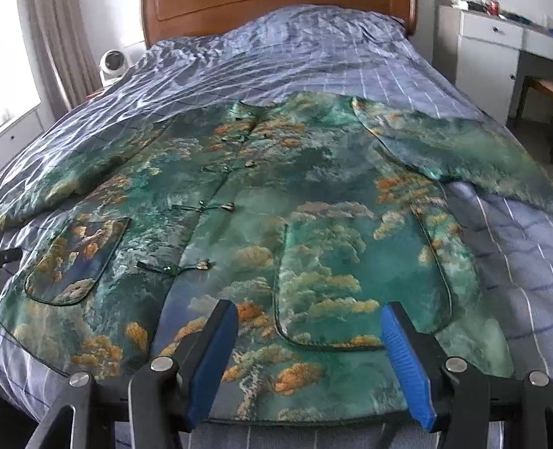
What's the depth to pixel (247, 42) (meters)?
That's 1.378 meters.
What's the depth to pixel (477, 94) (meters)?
That's 1.329 meters.
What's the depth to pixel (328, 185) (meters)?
That's 0.357 meters.
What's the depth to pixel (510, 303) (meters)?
That's 0.199 meters.
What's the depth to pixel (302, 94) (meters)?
That's 0.595 meters.
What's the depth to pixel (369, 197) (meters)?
That's 0.327 meters.
